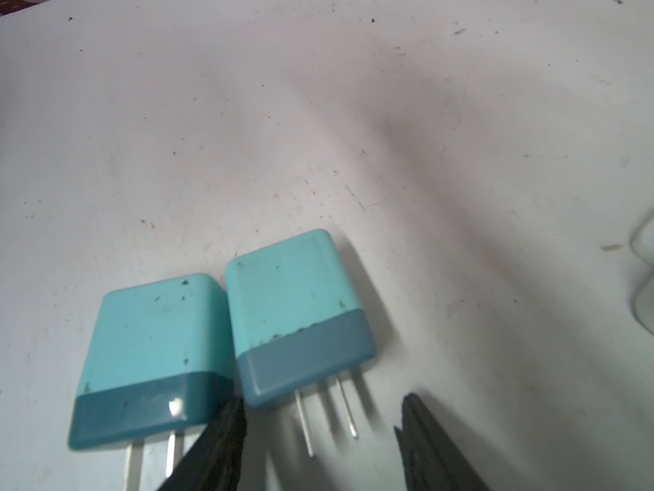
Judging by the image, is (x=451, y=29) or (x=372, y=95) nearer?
(x=372, y=95)

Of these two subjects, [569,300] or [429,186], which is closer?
[569,300]

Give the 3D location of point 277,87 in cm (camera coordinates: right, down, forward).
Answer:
(-3.2, -9.4, 18.6)

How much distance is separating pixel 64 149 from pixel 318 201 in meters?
0.163

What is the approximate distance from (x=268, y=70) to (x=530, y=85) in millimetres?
160

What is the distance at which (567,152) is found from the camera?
0.474ft

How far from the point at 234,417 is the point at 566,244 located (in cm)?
13.8

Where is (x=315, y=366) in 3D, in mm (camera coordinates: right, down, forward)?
(-3, 32, 83)

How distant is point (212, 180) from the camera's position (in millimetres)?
154

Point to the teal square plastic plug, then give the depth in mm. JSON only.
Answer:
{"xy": [294, 310], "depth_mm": 92}

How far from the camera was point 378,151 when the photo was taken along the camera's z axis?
0.505ft

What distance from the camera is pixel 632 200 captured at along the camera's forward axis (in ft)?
0.425

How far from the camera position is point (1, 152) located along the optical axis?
0.179m

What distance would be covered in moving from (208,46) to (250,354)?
222 millimetres

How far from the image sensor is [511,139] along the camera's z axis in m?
0.151

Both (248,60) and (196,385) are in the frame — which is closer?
(196,385)

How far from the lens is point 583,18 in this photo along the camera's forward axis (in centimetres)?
19.4

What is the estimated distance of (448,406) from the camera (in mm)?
99
